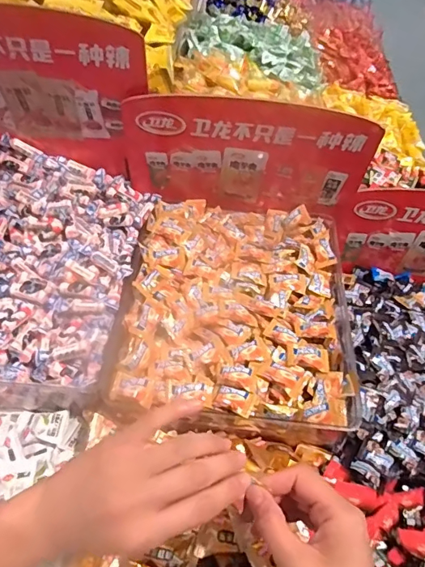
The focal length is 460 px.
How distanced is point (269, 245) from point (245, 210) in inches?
2.92

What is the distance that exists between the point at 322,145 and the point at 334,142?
1.4 centimetres

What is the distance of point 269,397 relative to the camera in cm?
45.2

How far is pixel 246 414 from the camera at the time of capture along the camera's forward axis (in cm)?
43.3

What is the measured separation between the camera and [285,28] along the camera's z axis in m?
0.97

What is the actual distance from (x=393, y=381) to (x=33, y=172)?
1.628ft

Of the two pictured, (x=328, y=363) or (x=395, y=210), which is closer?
(x=328, y=363)

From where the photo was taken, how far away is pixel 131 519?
251mm

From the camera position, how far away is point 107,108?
511mm

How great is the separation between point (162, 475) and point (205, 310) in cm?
25.7

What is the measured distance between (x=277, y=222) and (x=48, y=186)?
29.1cm

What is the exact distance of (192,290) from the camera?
523mm

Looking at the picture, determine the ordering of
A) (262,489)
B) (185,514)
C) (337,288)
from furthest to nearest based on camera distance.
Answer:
(337,288)
(262,489)
(185,514)

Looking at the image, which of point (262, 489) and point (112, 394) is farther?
point (112, 394)

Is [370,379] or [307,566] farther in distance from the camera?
[370,379]

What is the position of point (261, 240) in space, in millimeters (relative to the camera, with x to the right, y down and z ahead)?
(63, -54, 582)

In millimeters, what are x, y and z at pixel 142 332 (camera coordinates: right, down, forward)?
(-72, 50, 467)

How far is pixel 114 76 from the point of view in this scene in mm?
475

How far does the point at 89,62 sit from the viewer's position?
466 mm

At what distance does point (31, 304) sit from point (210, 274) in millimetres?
199

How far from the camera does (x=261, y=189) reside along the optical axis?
0.59 m

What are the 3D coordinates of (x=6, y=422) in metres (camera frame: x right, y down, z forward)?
(-0.217, 0.146, 0.480)

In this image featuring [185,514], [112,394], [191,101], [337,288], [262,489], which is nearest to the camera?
[185,514]
